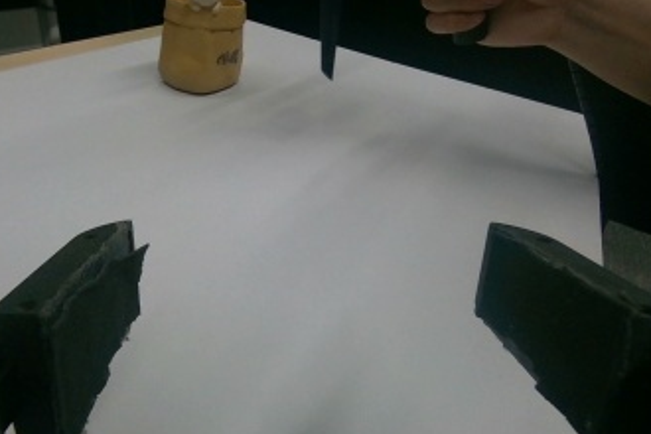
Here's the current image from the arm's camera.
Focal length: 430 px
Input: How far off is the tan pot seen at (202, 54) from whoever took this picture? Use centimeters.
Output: 38.5 cm.
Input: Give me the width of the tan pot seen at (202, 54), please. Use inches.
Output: 2.9 in.
